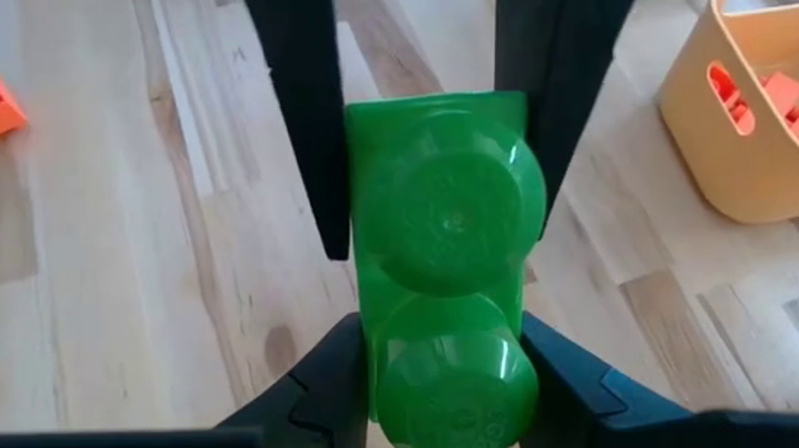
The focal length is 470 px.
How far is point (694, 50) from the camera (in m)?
0.283
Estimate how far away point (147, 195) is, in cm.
28.7
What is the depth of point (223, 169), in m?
0.297
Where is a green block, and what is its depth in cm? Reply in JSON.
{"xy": [446, 181], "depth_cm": 7.2}
